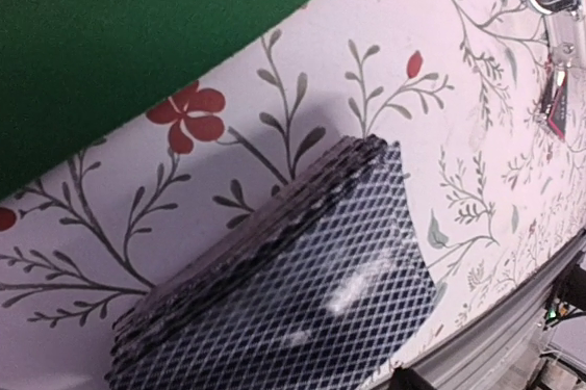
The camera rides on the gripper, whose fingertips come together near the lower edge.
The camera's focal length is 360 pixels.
alignment move for the floral cloth at <419, 56>? Tell me briefly.

It needs 0.052 m to the right and 0.088 m up.

If we only count the gripper's forward direction, how far is the floral cloth at <419, 56> from the fingertips? Tell me briefly.

Around 0.062 m forward.

